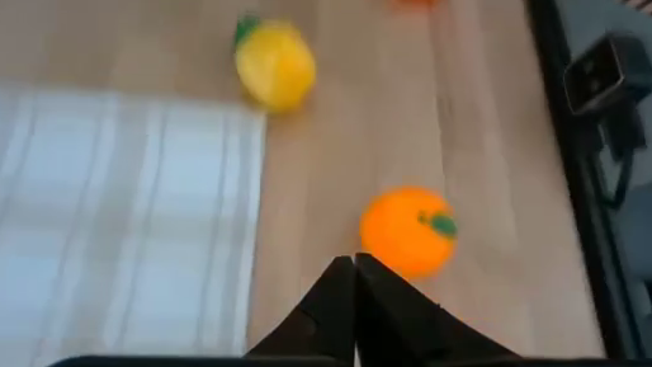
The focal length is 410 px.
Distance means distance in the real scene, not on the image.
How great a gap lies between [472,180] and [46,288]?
26.6cm

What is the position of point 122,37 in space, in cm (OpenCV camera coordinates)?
(-14.7, -10.5, 29.1)

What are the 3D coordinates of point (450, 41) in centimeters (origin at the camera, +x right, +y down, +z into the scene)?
(10.2, -11.6, 34.8)

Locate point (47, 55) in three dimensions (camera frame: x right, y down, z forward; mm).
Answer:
(-191, -88, 273)

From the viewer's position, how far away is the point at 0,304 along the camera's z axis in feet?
0.64

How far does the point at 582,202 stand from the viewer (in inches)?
11.55

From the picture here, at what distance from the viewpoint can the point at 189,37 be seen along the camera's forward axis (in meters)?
0.30

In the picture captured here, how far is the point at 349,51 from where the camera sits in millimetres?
323

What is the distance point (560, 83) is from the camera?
336mm

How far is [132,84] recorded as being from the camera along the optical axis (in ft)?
0.90

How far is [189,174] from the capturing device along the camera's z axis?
0.24 m

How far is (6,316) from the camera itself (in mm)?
192

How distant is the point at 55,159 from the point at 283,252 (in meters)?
0.15

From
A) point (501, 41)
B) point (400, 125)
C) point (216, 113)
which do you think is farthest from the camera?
point (501, 41)

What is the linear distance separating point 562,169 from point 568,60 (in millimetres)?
106

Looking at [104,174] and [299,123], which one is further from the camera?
[299,123]

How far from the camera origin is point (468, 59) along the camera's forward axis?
0.34 meters

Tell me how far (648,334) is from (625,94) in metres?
0.15

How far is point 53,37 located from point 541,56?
380 mm

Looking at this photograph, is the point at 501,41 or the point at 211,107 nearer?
the point at 211,107

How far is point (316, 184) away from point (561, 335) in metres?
0.17

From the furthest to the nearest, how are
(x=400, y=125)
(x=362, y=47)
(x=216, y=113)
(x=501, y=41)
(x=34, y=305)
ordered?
(x=501, y=41), (x=362, y=47), (x=400, y=125), (x=216, y=113), (x=34, y=305)

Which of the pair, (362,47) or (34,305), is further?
(362,47)
